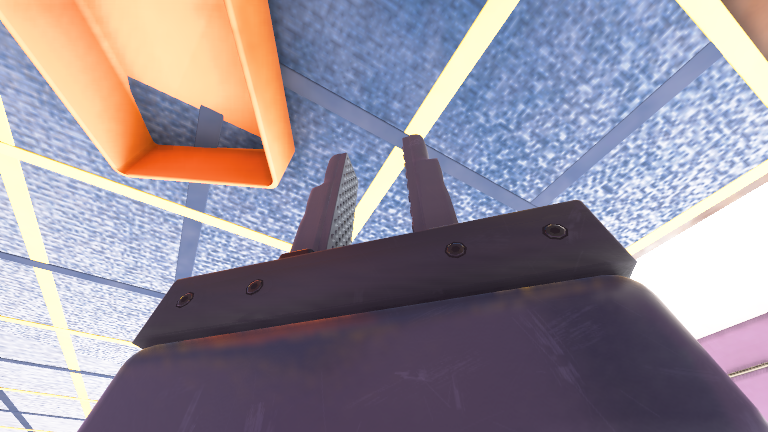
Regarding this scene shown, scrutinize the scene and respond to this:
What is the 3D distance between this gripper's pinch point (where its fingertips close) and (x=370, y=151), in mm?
89

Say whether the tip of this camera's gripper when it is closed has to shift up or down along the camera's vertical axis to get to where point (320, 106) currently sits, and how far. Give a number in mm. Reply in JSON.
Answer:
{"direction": "up", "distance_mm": 54}

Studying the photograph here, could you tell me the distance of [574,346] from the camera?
0.041 m

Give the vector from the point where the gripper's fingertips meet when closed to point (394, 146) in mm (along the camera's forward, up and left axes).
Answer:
(82, 28, -12)

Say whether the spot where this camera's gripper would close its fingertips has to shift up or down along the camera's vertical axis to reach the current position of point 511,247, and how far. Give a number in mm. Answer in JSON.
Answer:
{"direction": "down", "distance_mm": 37}

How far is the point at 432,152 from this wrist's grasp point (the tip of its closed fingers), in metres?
0.098

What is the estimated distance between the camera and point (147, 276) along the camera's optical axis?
342 millimetres

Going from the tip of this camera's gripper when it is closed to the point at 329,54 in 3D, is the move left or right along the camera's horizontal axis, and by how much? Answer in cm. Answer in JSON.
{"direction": "left", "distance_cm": 3.5}

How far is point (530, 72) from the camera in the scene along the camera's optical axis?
200mm

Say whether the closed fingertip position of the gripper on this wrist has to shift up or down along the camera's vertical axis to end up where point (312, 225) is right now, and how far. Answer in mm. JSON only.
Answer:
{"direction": "down", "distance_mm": 34}

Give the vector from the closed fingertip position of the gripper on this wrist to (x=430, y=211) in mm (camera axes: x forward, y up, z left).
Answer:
(-60, -29, -18)

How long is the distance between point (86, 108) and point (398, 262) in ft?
0.781

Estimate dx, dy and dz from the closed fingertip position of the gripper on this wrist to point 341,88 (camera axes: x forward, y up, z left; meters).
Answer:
(0.052, 0.064, 0.029)

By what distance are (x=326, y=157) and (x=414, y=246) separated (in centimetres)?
19.3

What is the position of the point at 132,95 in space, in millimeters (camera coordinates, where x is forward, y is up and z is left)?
(207, 90, 188)

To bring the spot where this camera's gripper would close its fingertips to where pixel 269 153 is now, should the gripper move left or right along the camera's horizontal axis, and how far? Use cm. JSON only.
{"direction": "left", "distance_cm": 7.4}

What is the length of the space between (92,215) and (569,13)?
1.457 ft

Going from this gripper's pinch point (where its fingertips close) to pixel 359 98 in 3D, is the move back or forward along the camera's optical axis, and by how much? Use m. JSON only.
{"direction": "forward", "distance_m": 0.057}

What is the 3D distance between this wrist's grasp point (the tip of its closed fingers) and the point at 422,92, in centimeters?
8.8

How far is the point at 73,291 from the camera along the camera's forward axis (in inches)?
14.17
